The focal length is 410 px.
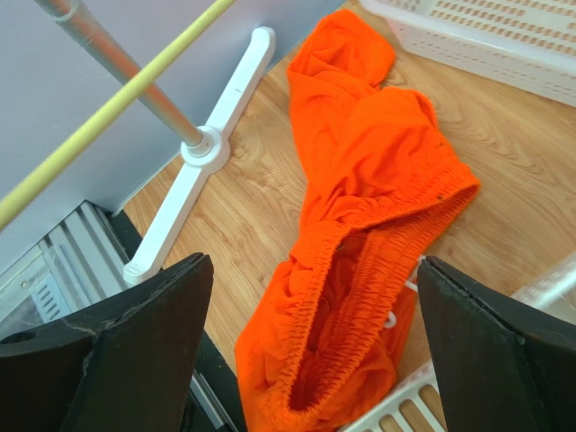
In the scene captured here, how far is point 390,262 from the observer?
0.364m

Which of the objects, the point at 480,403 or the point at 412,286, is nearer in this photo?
the point at 480,403

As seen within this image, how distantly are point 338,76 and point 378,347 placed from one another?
30.9cm

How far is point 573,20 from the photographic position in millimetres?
440

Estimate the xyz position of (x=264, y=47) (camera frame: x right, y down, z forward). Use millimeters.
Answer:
(-30, -227, 552)

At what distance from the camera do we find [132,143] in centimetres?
56.9

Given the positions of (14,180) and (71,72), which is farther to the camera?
(14,180)

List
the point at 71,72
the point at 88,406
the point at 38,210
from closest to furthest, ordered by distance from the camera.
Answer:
the point at 88,406
the point at 71,72
the point at 38,210

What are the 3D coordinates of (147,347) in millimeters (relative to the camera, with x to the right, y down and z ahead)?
(-33, 31, 98)

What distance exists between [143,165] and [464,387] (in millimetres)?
583

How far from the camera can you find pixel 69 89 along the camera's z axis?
46.8cm

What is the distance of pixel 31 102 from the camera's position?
45.3 centimetres

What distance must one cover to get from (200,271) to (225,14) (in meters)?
0.471

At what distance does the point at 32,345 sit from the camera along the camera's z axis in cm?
6.9

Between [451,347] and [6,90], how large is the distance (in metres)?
0.490

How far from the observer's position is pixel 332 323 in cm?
36.5

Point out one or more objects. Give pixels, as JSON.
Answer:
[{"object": "hanger", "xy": [76, 153]}]

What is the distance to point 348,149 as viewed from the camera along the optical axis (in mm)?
420
